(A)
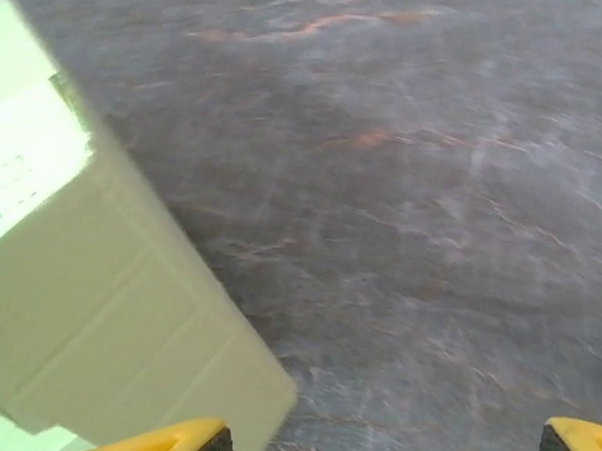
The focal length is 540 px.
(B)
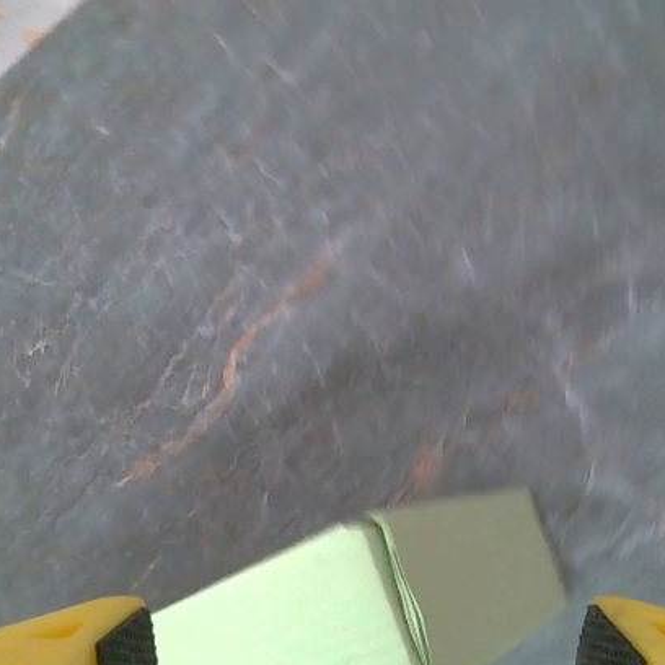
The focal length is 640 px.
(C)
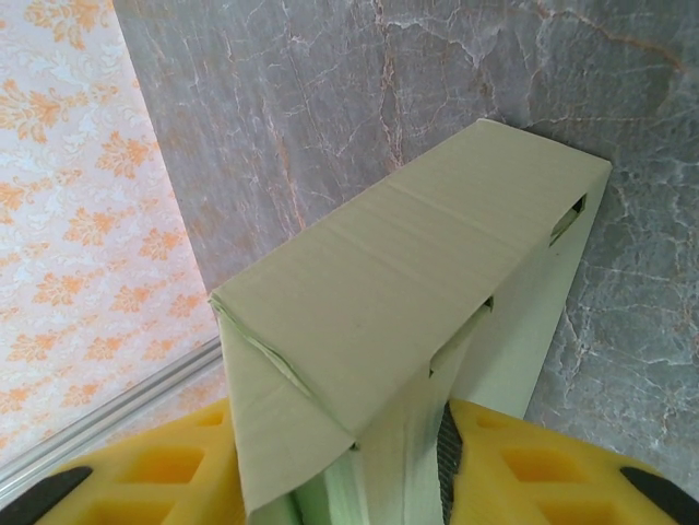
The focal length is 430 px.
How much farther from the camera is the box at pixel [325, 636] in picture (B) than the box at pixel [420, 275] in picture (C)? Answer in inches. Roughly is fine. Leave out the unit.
2
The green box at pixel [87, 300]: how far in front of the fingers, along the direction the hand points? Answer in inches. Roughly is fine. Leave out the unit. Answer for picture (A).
1
